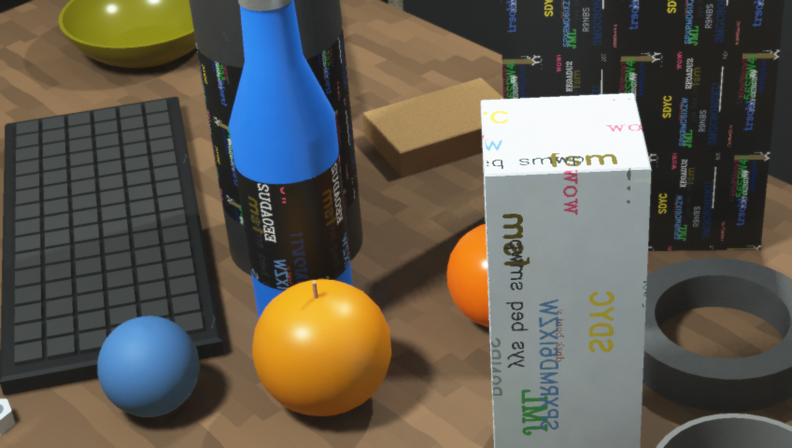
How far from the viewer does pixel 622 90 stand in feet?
2.827

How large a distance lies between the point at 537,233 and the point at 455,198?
1.138 ft

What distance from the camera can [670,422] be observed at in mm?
800

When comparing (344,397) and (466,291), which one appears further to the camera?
(466,291)

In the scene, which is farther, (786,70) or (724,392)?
(786,70)

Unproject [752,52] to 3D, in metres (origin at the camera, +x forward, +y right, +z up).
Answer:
(0.842, 0.205, 0.099)

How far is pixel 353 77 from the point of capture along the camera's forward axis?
113.8cm

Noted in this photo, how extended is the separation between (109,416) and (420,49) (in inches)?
17.94

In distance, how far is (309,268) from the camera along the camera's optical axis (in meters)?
0.845

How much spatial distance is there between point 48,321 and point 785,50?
678mm

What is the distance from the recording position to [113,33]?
1215 millimetres

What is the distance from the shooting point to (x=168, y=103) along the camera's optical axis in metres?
1.097

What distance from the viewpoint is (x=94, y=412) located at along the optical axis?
2.749 ft

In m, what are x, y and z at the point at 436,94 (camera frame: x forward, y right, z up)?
(1.066, 0.030, 0.094)

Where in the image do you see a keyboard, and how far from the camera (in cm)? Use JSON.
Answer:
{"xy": [98, 240], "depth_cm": 94.9}

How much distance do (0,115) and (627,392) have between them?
2.030 feet

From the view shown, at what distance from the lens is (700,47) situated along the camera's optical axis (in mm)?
842

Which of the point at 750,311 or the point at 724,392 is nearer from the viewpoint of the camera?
the point at 724,392
